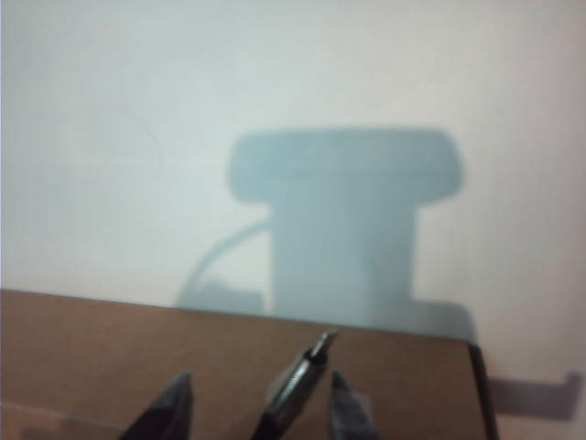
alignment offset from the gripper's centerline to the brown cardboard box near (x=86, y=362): left 6.8cm / down 3.8cm
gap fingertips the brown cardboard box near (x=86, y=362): 8.8cm
